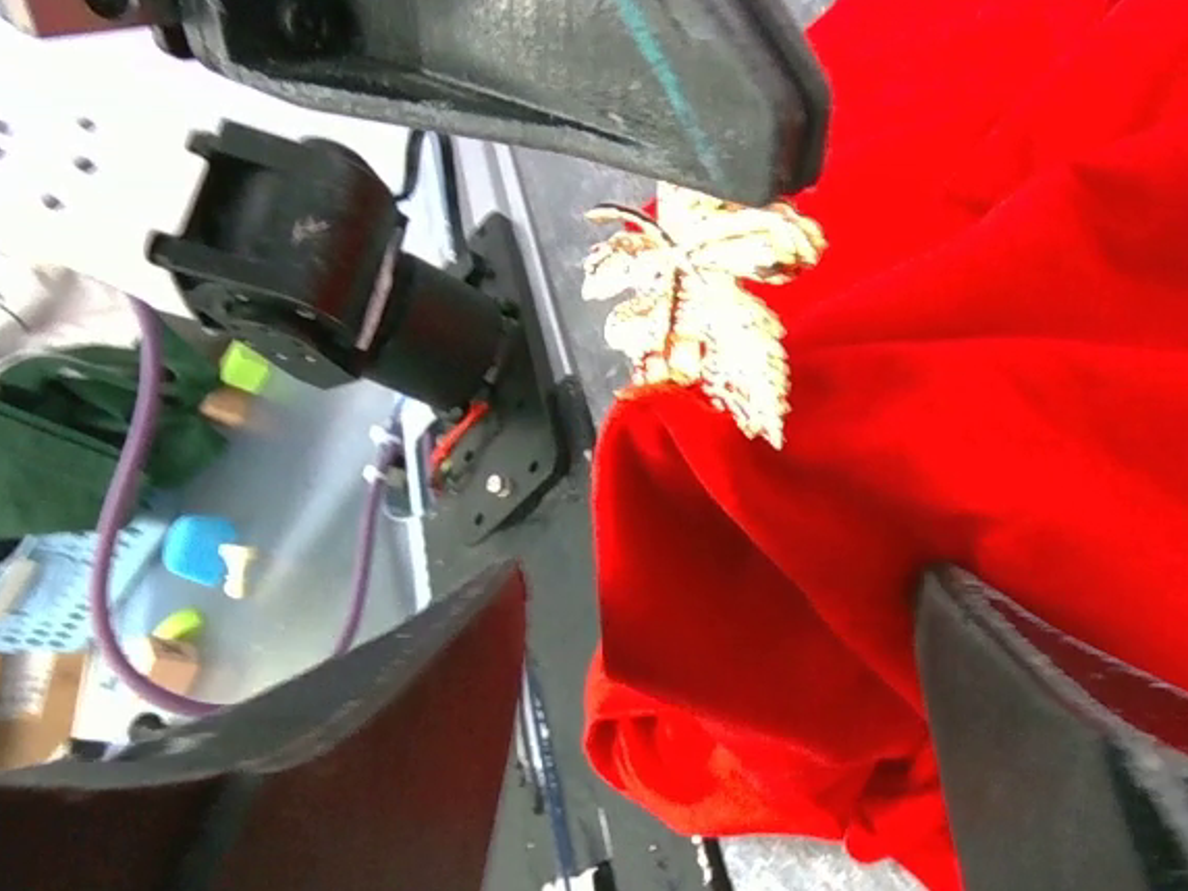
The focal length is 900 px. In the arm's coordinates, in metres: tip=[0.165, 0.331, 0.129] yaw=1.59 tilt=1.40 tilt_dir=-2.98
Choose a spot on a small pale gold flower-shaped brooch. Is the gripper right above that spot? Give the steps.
Small pale gold flower-shaped brooch: pixel (692, 327)
Going straight down, the gripper lands at: (782, 602)
Offset right in the picture: about 0.024 m, after correcting for the viewing angle (in raw pixels, the point is left of the landing spot)
Offset up in the picture: about 0.020 m
Picture right, in the arm's axes = (cos(yaw), sin(yaw)) = (cos(1.59), sin(1.59)) = (-0.019, 1.000)
Picture up, in the arm's axes = (-sin(yaw), cos(yaw)) = (-1.000, -0.019)
Move = offset right * picture right + offset up * picture up = 0.024 * (-0.019, 1.000) + 0.020 * (-1.000, -0.019) = (-0.020, 0.024) m
New position = tip + move = (0.165, 0.331) + (-0.020, 0.024) = (0.145, 0.355) m
Length of the move = sqrt((-0.020)^2 + 0.024^2) = 0.031 m
Lined up (within 0.02 m)? 0.031 >= 0.02, so no
